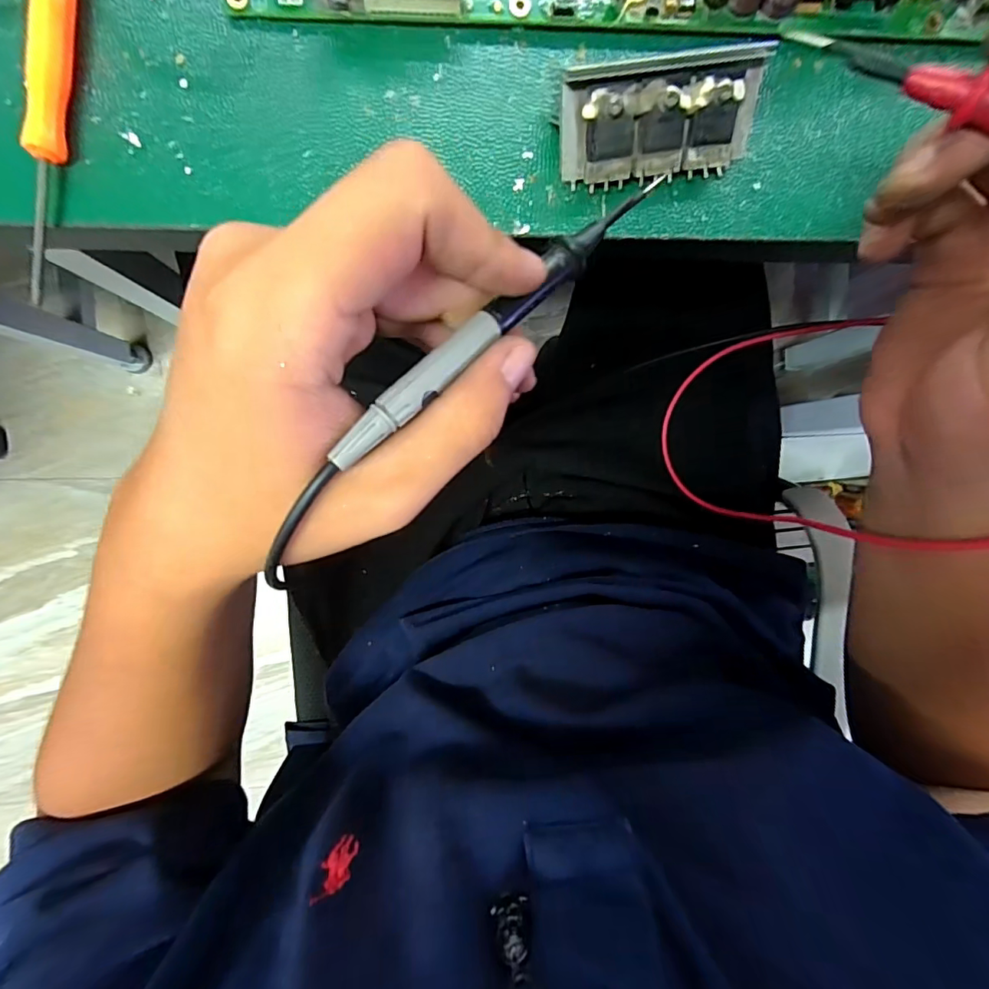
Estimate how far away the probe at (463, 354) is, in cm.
12.7
